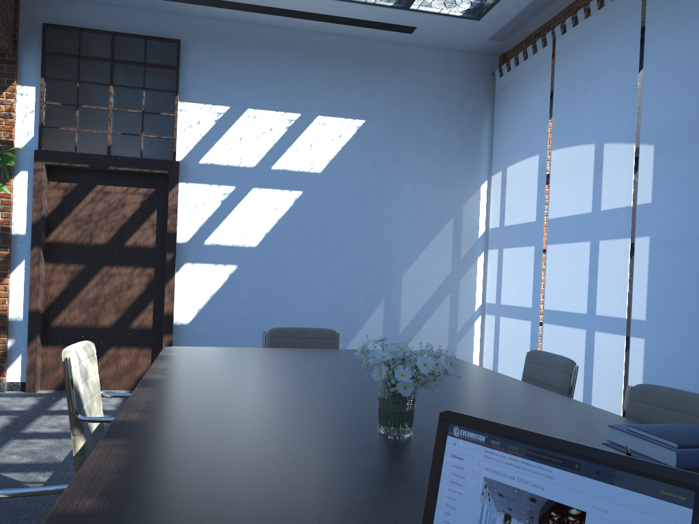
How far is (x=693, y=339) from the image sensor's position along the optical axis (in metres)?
4.02

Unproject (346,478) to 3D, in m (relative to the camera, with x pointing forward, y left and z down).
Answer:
(1.44, 0.01, 0.46)

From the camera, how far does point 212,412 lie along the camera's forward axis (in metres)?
2.05

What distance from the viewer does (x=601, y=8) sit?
5.32 meters

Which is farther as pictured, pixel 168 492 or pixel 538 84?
pixel 538 84

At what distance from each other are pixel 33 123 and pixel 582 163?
533cm

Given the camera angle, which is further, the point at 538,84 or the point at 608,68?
the point at 538,84

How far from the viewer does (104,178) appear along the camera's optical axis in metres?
6.31

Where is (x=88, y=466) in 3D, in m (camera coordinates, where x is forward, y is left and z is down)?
(1.44, 0.62, 0.43)

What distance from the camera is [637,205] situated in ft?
15.1

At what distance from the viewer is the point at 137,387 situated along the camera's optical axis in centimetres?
243

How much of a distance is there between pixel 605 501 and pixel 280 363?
104 inches

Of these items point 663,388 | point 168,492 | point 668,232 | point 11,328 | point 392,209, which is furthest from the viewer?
point 392,209

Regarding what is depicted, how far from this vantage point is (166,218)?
6.45 meters

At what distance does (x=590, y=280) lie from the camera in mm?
5133

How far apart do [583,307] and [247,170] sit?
3.70 metres

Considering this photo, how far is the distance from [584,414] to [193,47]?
18.8ft

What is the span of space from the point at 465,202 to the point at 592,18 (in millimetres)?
2411

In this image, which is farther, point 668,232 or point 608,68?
point 608,68

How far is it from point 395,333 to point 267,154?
97.2 inches

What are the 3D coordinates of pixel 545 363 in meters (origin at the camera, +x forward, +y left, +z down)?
(3.31, -1.07, 0.42)

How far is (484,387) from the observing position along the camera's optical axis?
9.15 ft

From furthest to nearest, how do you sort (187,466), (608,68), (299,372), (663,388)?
1. (608,68)
2. (299,372)
3. (663,388)
4. (187,466)
